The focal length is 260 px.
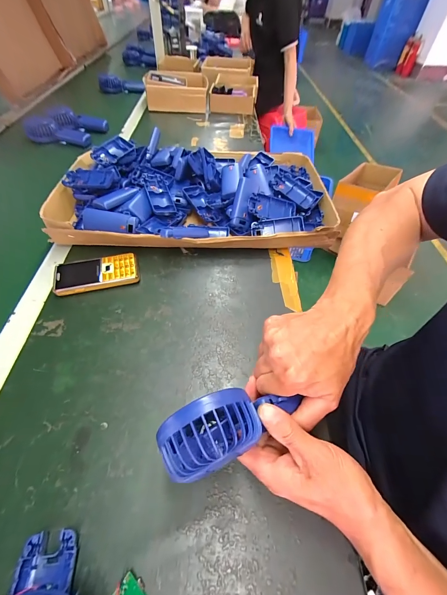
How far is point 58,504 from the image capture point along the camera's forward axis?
0.260m

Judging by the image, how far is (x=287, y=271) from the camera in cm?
45.4

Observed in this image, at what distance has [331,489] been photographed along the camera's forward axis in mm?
212

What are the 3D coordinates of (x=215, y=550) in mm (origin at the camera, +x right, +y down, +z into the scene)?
(-7, 231, 240)

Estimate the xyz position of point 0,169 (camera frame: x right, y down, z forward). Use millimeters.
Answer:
(-646, -371, 763)

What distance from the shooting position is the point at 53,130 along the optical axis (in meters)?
0.772

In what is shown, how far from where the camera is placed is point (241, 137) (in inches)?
32.26

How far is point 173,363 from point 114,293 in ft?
0.518

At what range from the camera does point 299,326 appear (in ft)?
0.866

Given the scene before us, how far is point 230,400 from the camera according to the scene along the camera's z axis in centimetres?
21.4

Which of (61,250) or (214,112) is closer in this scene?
(61,250)

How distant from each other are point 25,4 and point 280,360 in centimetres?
175.9

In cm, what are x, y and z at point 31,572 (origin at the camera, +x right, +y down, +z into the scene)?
(-16.3, 23.4, 22.4)

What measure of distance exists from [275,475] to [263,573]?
0.090m

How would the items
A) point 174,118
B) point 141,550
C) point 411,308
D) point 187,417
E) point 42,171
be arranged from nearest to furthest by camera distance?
point 187,417, point 141,550, point 42,171, point 174,118, point 411,308

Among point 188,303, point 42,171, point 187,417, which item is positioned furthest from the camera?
point 42,171

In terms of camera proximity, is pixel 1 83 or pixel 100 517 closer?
pixel 100 517

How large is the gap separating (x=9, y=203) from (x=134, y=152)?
523mm

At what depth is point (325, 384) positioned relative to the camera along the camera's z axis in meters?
0.242

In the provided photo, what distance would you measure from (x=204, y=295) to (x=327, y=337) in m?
0.213

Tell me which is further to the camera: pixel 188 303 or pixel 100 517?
pixel 188 303

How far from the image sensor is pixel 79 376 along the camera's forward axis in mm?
338

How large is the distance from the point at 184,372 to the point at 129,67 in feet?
5.666
